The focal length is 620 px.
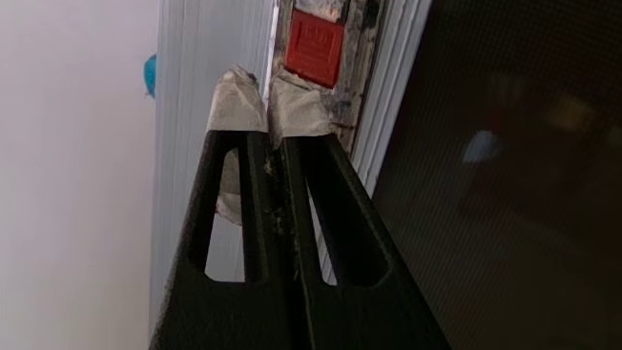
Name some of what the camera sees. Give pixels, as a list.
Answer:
- red latch (315,47)

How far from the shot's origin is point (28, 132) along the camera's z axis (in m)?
0.621

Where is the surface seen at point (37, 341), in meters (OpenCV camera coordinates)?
(-0.410, 0.252, 0.894)

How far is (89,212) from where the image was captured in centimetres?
62.3

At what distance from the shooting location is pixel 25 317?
873 mm

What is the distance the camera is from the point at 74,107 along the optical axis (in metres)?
0.558

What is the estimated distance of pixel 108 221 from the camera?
612 millimetres

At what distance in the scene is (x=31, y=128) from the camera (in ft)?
2.015

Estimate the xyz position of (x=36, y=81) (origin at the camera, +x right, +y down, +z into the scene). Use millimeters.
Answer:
(-271, -91, 570)

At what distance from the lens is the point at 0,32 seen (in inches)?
22.10

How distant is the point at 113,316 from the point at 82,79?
1.005ft

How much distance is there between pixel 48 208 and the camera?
671 mm
